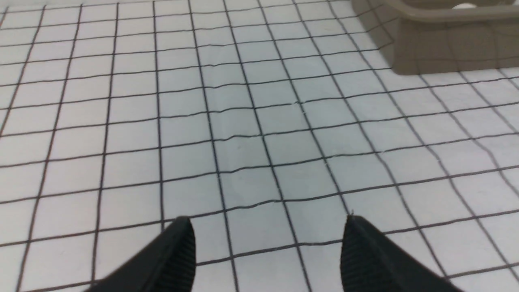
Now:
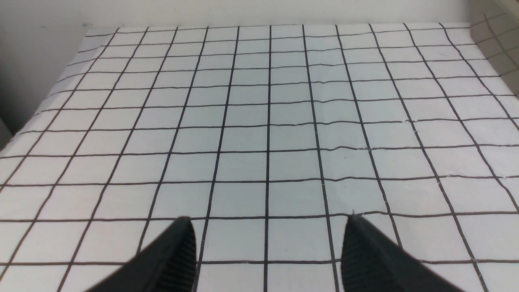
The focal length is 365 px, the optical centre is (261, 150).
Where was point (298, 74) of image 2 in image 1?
[187, 56]
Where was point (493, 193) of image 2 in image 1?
[373, 168]
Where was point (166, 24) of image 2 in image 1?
[29, 2]
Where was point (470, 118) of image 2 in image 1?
[352, 95]
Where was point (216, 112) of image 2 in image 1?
[98, 108]
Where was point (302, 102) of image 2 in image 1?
[193, 89]
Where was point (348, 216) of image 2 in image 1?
[244, 209]
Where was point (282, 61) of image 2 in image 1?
[168, 42]
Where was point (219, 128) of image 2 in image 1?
[102, 126]
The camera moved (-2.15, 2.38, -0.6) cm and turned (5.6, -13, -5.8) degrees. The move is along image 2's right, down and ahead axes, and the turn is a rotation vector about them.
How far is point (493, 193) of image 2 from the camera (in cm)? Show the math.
In image 1: (373, 168)
Lens distortion: small
Corrected for the turn = (373, 168) rotated by (-5.6, 13, 5.8) degrees = (469, 225)
Shift in y = 225 - 193 = 32 px
Pixels from centre = 225 - 150 = 75 px
Depth = (focal length * move down - pixels from centre * move ahead) / shift = (365 * 2.38 - 75 * (-0.6)) / 32 = (868.7 - (-45)) / 32 = 913.7 / 32 = 28.6 cm
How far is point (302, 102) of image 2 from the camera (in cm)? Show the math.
In image 1: (193, 89)
Lens distortion: small
Corrected for the turn = (193, 89) rotated by (-5.6, 13, 5.8) degrees = (281, 124)
Shift in y = 124 - 102 = 22 px
Pixels from centre = 124 - 150 = -26 px
Depth = (focal length * move down - pixels from centre * move ahead) / shift = (365 * 2.38 - (-26) * (-0.6)) / 22 = (868.7 - 15.6) / 22 = 853.1 / 22 = 38.8 cm
